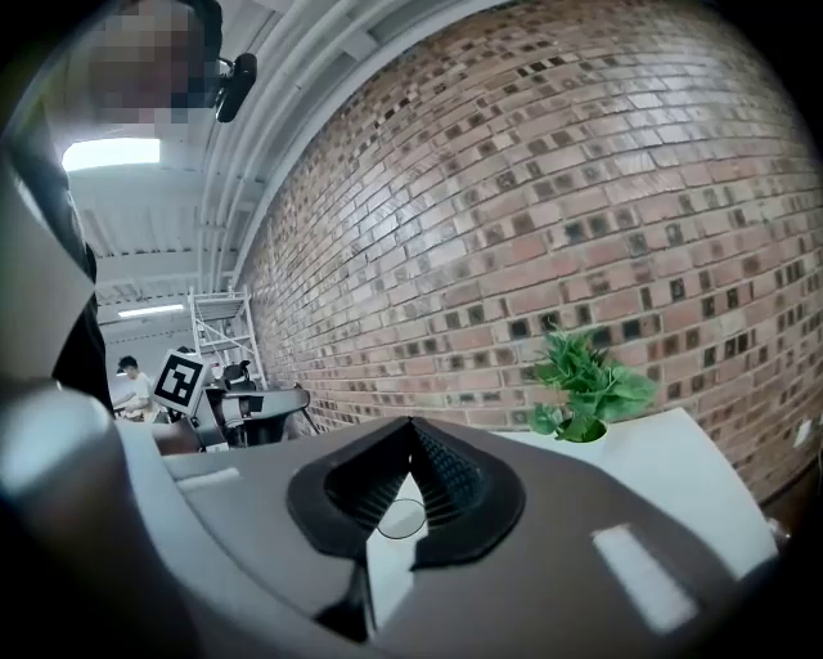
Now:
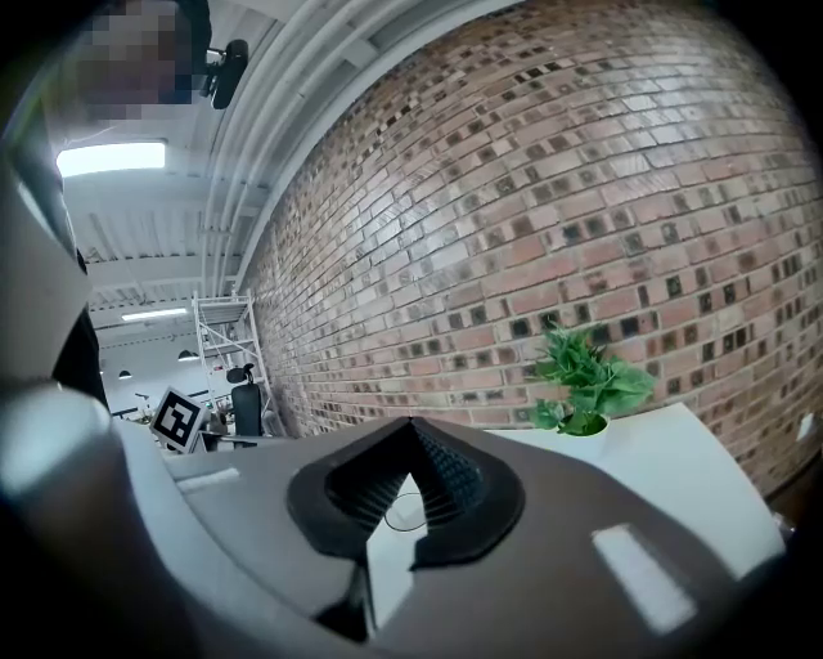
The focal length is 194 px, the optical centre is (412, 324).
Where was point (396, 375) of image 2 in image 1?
[392, 374]
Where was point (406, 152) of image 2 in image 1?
[404, 145]
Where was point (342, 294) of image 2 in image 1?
[338, 291]
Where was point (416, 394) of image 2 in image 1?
[412, 394]
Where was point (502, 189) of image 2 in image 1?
[502, 185]
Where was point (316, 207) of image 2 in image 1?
[312, 202]
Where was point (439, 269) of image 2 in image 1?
[436, 266]
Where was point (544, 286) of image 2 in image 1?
[545, 286]
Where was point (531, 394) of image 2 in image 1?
[529, 397]
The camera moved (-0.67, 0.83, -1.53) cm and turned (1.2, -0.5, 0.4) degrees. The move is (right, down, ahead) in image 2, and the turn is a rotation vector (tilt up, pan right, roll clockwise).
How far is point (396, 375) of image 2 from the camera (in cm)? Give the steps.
In image 1: (392, 374)
Lens distortion: small
Without the rotation = (392, 374) rotated by (-1.2, 0.5, -0.4) degrees = (394, 378)
Disparity in y = 378 - 375 = 3 px, too small to triangulate
Depth ≈ 69.8 cm
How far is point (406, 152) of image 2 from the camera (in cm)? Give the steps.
In image 1: (404, 145)
Lens distortion: too large to triangulate
Depth ≈ 55.0 cm
